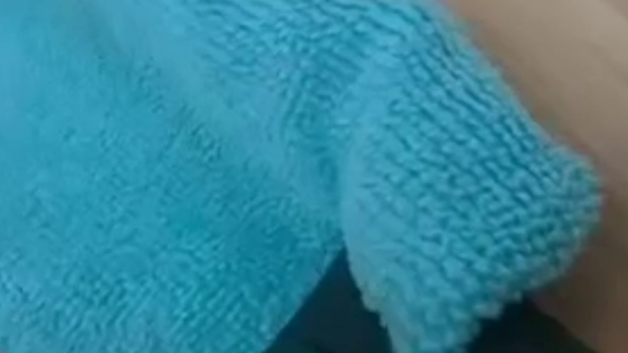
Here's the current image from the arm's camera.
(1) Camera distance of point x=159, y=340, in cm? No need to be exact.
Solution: About 13 centimeters
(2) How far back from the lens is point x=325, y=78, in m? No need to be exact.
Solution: About 0.10 meters
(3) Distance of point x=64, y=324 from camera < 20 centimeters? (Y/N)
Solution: Y
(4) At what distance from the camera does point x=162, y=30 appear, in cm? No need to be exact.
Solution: About 12 centimeters
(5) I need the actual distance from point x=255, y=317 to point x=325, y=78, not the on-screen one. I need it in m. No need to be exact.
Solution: About 0.04 meters
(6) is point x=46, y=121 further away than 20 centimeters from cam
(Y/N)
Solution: N
